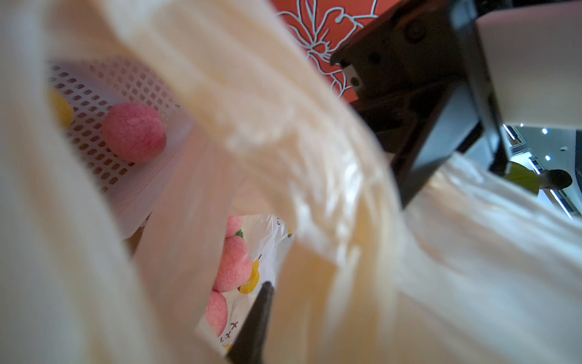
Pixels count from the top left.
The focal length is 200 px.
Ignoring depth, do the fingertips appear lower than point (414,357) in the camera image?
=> No.
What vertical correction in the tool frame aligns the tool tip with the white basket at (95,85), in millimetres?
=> The gripper's vertical error to the white basket at (95,85), expressed in its own frame, is 65 millimetres up.
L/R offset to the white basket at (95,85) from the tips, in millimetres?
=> The left/right displacement of the white basket at (95,85) relative to the tool tip is 277 millimetres left.
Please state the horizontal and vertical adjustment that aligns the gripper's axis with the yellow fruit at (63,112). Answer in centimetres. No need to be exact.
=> To line the gripper up with the yellow fruit at (63,112) in its own frame, it should move 24 centimetres left and 5 centimetres up.
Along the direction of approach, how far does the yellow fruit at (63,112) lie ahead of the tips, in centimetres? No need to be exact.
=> The forward distance from the fingertips along the approach axis to the yellow fruit at (63,112) is 15 centimetres.
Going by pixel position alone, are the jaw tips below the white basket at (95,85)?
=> Yes.
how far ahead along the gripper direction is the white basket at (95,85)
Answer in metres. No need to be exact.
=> In the gripper's forward direction, the gap from the tips to the white basket at (95,85) measures 0.24 metres.
